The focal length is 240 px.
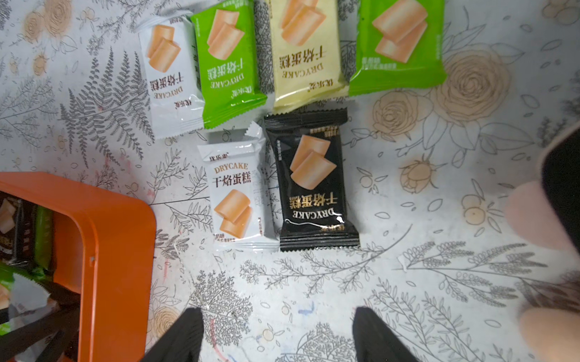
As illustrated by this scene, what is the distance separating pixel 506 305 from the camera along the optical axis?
0.145 meters

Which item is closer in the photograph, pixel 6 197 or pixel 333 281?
pixel 333 281

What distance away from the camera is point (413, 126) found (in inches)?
6.03

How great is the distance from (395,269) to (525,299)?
6.9 cm

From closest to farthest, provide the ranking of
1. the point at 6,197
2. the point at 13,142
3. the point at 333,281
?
the point at 333,281 → the point at 6,197 → the point at 13,142

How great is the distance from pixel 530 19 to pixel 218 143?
0.202 m

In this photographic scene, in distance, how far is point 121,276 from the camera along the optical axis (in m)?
0.180

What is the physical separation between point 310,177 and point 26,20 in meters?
0.347

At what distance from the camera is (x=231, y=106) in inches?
6.69

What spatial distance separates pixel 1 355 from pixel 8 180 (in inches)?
5.06

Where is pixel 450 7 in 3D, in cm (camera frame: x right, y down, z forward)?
(9.3, -9.4, 14.6)

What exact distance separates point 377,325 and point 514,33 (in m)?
0.163

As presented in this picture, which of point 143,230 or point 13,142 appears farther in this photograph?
point 13,142

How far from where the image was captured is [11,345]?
147 mm

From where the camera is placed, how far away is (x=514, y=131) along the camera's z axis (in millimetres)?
141

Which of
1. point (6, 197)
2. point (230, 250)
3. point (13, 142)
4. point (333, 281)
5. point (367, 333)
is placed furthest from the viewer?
point (13, 142)

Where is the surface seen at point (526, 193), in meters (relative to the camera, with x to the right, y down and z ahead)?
(0.108, 0.006, 0.115)

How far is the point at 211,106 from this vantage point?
0.173 metres

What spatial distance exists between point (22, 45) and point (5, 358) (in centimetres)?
28.8

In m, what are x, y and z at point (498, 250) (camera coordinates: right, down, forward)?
(0.121, 0.038, 0.145)

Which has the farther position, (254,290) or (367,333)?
(254,290)

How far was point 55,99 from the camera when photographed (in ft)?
0.777

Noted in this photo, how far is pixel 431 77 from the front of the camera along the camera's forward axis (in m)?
0.141
